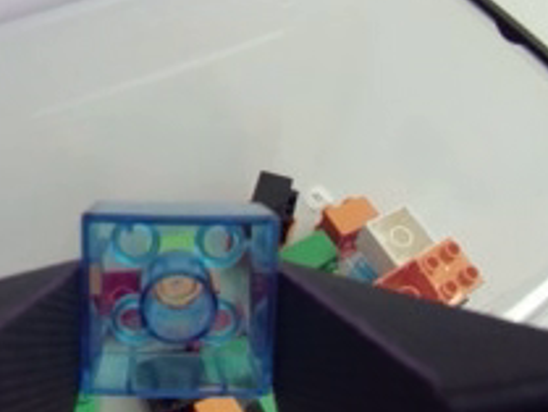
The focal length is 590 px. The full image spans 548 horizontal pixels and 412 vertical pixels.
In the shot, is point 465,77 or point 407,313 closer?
point 407,313

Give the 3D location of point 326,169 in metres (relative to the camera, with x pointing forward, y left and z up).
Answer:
(0.377, -0.033, 0.023)

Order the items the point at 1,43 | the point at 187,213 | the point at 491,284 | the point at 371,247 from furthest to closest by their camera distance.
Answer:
the point at 371,247 → the point at 491,284 → the point at 1,43 → the point at 187,213

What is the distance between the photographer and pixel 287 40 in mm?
285

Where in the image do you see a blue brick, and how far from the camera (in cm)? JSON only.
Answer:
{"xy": [179, 289], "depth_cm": 9.9}

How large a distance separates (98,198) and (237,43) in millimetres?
103

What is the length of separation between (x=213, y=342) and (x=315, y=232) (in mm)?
242

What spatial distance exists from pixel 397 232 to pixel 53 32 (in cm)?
20.1

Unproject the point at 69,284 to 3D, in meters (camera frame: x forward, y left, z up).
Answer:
(0.087, 0.031, -0.013)

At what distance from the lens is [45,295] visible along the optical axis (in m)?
0.07

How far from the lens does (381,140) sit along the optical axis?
1.110ft

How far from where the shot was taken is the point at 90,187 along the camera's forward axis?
278 mm

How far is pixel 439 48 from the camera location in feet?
0.90

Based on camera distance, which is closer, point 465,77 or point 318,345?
point 318,345

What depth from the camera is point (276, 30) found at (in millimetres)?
276

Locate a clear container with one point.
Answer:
(512, 211)

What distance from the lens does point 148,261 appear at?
0.10m

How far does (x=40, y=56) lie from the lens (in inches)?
8.43
